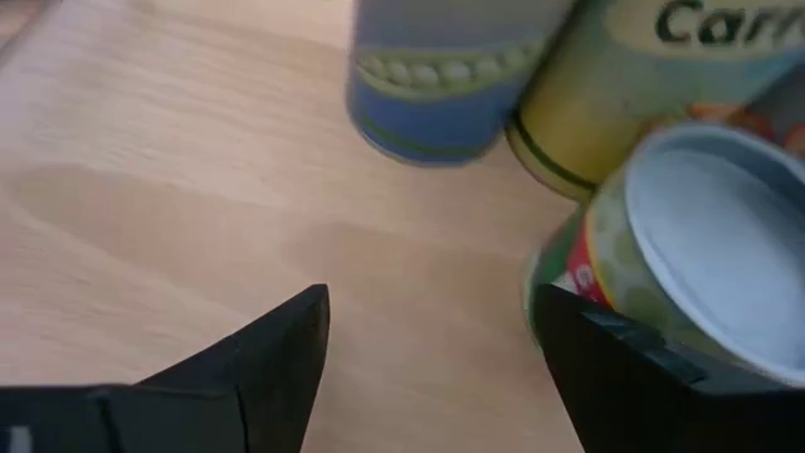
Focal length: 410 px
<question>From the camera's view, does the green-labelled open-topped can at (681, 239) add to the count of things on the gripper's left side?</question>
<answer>No</answer>
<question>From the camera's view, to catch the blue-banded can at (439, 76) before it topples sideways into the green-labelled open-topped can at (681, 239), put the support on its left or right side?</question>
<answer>Right</answer>
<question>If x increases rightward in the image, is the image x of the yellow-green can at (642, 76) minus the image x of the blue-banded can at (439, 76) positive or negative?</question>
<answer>Positive</answer>
